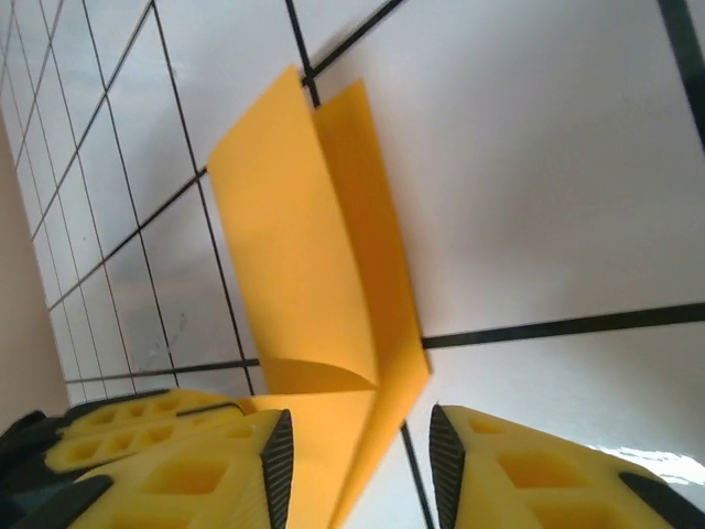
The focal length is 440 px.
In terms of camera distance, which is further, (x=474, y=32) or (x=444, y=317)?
(x=444, y=317)

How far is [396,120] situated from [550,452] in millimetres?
100

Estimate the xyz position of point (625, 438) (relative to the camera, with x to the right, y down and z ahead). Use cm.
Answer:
(6.4, 4.0, 10.1)

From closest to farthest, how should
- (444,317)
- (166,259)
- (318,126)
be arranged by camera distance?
(444,317), (318,126), (166,259)

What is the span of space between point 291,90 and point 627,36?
0.108 metres

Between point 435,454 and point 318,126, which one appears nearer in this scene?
point 435,454

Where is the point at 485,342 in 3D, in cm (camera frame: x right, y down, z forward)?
(3.8, 2.1, 12.3)

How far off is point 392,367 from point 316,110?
9.4cm

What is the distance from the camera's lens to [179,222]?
252 mm

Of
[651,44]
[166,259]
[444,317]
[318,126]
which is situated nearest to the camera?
[651,44]

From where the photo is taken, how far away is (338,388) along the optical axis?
0.540 feet

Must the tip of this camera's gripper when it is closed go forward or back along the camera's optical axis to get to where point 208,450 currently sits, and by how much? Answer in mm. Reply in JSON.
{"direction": "back", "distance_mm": 22}

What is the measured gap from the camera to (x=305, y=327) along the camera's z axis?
0.176 metres

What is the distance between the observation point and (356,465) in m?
0.161

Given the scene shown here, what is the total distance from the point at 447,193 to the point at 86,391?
1.751ft

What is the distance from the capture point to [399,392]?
14.6 centimetres

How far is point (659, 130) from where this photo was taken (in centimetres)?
8.7

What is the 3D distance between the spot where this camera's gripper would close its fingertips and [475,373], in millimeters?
48

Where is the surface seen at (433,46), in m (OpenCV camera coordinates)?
(0.022, -0.061, 0.119)

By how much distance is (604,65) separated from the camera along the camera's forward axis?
0.302 ft

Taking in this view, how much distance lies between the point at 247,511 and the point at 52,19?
454 mm

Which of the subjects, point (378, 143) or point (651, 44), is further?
point (378, 143)

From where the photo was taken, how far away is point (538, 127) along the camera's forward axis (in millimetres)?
103

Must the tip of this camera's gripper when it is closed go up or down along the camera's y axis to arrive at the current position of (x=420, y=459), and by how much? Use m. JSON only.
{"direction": "down", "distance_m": 0.030}

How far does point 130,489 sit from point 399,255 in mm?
97

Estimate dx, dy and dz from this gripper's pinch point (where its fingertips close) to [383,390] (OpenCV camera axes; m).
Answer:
(0.009, 0.007, 0.056)

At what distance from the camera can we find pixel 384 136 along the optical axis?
5.37 inches
